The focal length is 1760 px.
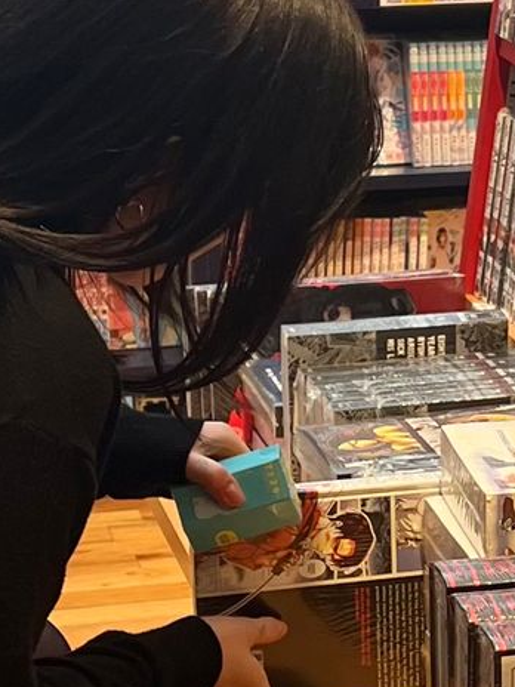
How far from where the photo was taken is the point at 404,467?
190cm

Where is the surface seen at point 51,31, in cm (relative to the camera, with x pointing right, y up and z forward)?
(-15, 22, 128)

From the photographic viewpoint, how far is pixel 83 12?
1.27 metres

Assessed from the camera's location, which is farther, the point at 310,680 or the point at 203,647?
the point at 310,680

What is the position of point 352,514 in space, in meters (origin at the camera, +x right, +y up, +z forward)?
(0.10, -0.17, 1.77)

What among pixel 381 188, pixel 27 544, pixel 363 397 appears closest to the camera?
pixel 27 544

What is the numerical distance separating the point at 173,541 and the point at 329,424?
279 millimetres

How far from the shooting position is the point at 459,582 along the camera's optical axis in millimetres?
1519

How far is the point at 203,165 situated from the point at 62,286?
13 centimetres

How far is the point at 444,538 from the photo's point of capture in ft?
5.58

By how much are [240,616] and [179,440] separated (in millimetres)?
198

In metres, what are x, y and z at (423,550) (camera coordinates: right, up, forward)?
(0.17, -0.21, 1.78)

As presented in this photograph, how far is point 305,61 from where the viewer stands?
1.29 m

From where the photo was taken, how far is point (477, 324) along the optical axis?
7.55 ft

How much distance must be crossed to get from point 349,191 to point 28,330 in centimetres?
28

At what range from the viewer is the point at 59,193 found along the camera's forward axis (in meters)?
1.28

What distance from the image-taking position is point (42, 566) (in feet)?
3.94

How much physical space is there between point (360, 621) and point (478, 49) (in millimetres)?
2069

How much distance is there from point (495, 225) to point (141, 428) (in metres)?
0.96

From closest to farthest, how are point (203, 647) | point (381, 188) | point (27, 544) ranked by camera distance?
point (27, 544)
point (203, 647)
point (381, 188)

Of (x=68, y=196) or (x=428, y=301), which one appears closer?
(x=68, y=196)

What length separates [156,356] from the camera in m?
1.45
